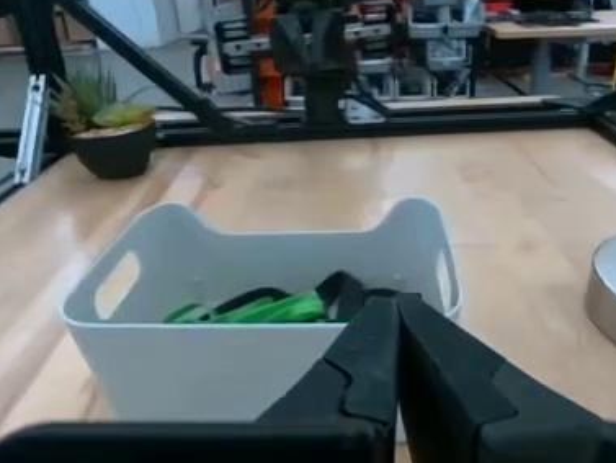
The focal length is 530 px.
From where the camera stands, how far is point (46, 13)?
672 mm

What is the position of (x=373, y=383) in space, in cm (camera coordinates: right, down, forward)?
(0.8, 1.9, 6.7)

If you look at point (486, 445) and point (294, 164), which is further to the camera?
point (294, 164)

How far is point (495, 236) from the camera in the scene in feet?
1.479

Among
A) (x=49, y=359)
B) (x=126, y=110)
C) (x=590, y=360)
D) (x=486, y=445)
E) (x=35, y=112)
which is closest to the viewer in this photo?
(x=486, y=445)

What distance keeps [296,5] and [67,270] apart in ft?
1.109

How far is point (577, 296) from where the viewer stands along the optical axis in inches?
14.41

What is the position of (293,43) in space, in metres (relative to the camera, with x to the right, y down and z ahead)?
(-0.014, -0.191, 0.537)

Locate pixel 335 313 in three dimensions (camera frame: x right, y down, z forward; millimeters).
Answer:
(18, 51, 330)

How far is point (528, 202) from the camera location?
0.504m

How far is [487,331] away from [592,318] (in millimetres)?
70

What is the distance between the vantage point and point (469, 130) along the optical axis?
706 millimetres

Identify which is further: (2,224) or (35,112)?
(35,112)

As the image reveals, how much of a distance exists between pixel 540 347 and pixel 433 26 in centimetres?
192.5

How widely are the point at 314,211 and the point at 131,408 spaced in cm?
28.7

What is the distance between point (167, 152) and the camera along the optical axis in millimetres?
711

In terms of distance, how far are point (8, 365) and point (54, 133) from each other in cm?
43.9

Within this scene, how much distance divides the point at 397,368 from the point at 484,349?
14 millimetres

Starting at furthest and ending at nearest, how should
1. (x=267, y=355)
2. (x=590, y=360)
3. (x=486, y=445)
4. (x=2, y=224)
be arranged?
(x=2, y=224), (x=590, y=360), (x=267, y=355), (x=486, y=445)

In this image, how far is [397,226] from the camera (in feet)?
1.133

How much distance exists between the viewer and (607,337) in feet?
1.067

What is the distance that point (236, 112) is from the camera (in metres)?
0.802

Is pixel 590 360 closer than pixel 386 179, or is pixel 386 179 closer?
pixel 590 360
